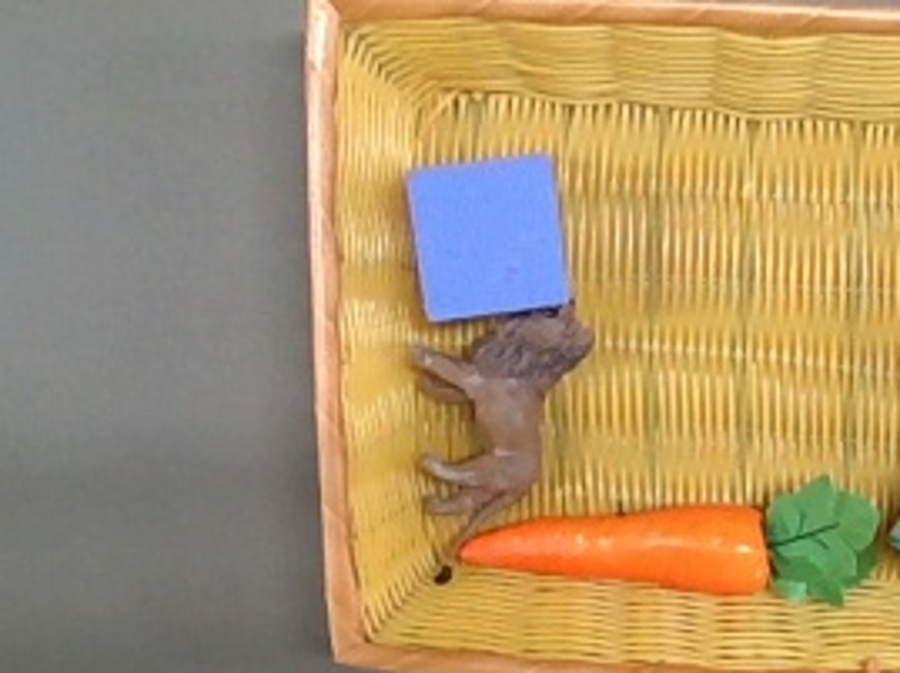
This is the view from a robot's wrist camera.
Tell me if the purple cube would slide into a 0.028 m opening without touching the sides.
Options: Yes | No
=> No
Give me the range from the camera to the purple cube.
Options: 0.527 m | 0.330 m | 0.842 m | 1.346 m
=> 0.527 m
